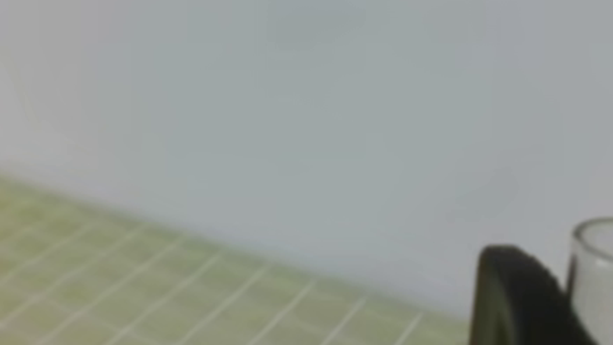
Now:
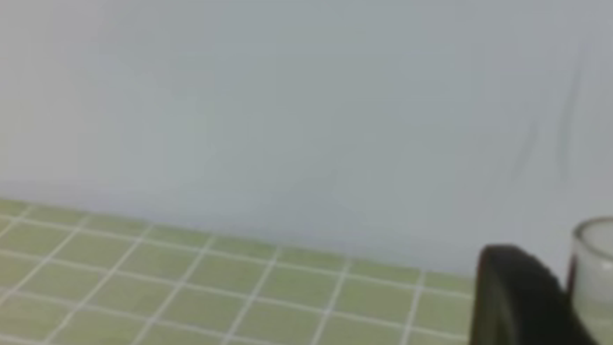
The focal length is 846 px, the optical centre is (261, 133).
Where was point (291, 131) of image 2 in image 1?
[503, 232]
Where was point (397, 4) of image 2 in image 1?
[610, 136]
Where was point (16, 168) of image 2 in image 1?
[261, 231]
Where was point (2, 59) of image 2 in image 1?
[260, 143]
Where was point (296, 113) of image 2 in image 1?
[509, 217]
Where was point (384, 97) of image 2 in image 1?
[592, 213]
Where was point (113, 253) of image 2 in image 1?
[339, 316]
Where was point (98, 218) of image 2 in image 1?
[326, 282]
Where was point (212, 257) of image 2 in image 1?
[424, 332]
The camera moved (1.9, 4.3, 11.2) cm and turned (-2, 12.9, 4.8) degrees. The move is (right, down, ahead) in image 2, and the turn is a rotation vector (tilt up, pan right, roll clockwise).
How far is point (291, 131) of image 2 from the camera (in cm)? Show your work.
Match in image 1: (503, 232)
Lens distortion: small
Corrected for the turn = (503, 232) rotated by (2, -12.9, -4.8) degrees = (312, 187)
Disparity in y = 187 − 131 = 56 px
Pixels from centre = 187 − 133 = 54 px
Depth = (focal length × move down − pixels from centre × move ahead) / disparity = (846 × 4.3 − 54 × 11.2) / 56 = (3637.8 − 604.8) / 56 = 3033 / 56 = 54.2 cm
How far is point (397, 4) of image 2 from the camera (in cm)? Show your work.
Match in image 1: (610, 136)
Lens distortion: small
Corrected for the turn = (610, 136) rotated by (2, -12.9, -4.8) degrees = (401, 87)
Disparity in y = 87 − 4 = 83 px
Pixels from centre = 87 − 133 = -46 px
Depth = (focal length × move down − pixels from centre × move ahead) / disparity = (846 × 4.3 − (-46) × 11.2) / 83 = (3637.8 − (-515.2)) / 83 = 4153 / 83 = 50.0 cm
